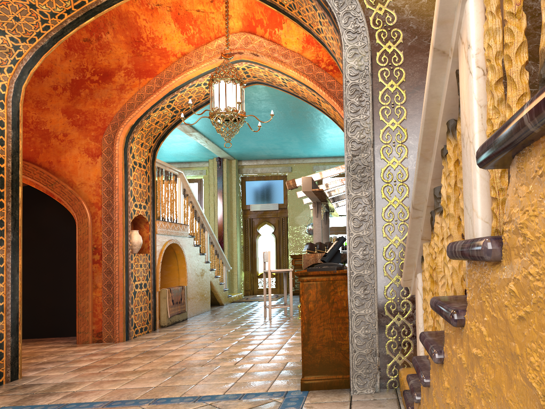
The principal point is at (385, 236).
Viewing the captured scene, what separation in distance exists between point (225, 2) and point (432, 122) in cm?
579

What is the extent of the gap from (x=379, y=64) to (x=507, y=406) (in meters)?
3.65

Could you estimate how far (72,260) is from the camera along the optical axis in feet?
25.4

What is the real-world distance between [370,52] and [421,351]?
2.59m

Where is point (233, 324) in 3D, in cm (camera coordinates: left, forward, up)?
(269, 830, -160)

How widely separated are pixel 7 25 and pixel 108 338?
14.5 ft

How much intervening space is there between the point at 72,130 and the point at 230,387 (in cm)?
544

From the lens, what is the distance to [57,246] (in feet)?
25.4

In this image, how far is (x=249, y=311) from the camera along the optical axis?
1036cm

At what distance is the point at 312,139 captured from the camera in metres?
12.6

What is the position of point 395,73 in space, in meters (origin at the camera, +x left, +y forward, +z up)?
(-0.09, 4.02, 1.45)

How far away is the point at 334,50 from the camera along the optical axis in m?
4.84

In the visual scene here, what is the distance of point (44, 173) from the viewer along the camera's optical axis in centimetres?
696

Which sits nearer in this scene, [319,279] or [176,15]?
[319,279]

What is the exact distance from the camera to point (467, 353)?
123 cm

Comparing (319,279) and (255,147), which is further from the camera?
(255,147)

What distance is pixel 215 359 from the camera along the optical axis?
5414mm

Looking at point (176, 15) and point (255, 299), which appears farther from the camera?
point (255, 299)

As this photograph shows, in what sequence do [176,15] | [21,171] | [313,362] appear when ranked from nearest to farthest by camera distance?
[313,362], [21,171], [176,15]

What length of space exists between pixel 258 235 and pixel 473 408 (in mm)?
14505

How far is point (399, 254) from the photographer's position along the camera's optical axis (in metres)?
3.95

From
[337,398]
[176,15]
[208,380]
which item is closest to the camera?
[337,398]

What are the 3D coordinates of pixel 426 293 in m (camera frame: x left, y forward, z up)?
(-0.25, 2.50, -0.31)
